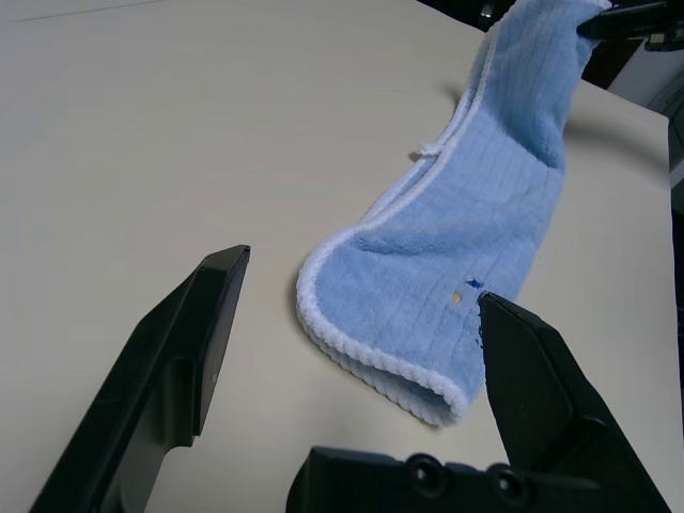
How much depth separates pixel 259,299 from pixel 94,122 in millimetres?
=> 60 millimeters
Which is nearer in depth, pixel 456,326 or pixel 469,191?
=> pixel 456,326
I'm wondering how far pixel 459,319 is from pixel 469,191. (Unit: millimetres)
=> 124 millimeters
What's the range from the camera to pixel 18,485 in millimetres?
=> 143 millimeters
Find the distance between pixel 534,195 and the camera. (Unit: millimetres)
=> 317 millimeters
Work out how far pixel 534,195 is from pixel 94,122. (Unit: millimetres)
=> 314 millimeters
What distance is pixel 459,319 from the camera at in millimetres?
=> 215 millimeters
